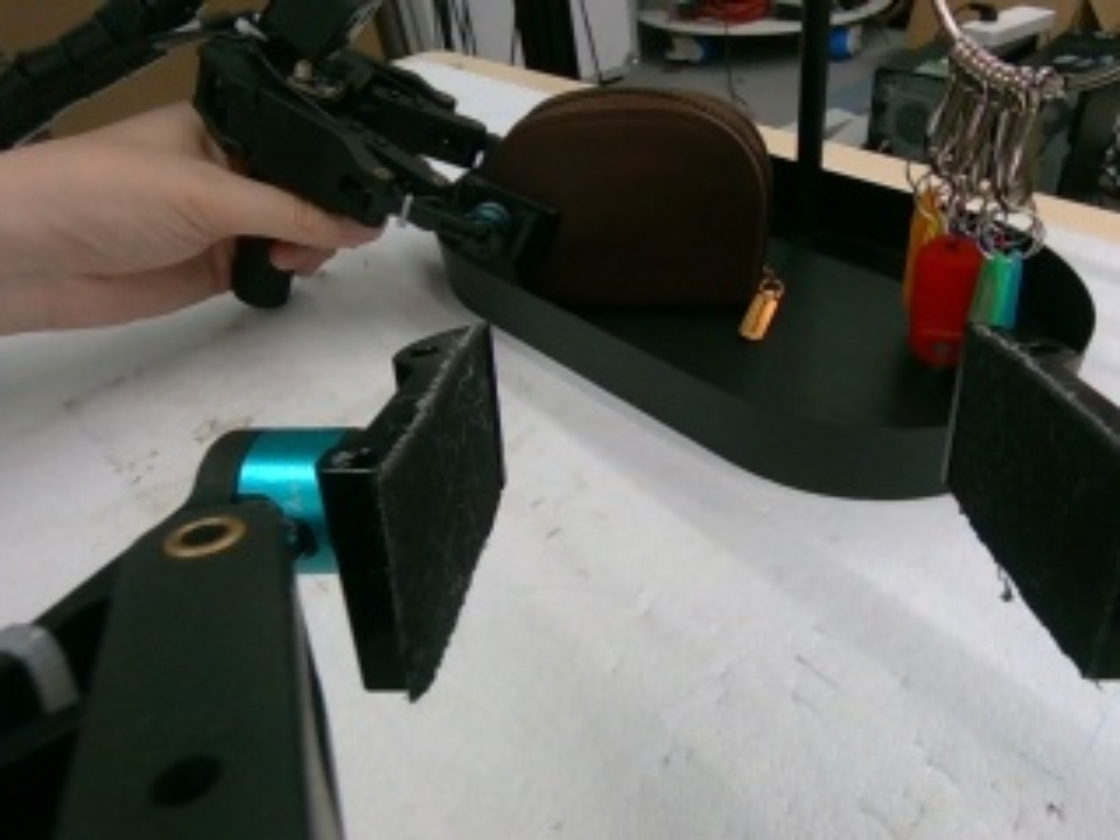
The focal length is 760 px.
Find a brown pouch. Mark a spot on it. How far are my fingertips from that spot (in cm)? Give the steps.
Where the fingertips would meet: pixel (724, 463), depth ≈ 11.2 cm
Brown pouch: pixel (645, 166), depth ≈ 28.5 cm
Forward = object depth - fingertip depth = 28.5 - 11.2 = 17.3 cm
Right of the fingertips ≈ -1.6 cm
Down from the fingertips ≈ -10.1 cm
Distance = sqrt(forward^2 + right^2 + down^2) = sqrt(17.3^2 + (-1.6)^2 + (-10.1)^2) = 20.1 cm
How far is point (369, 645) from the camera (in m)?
0.081
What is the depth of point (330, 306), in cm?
35.2
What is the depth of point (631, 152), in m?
0.282
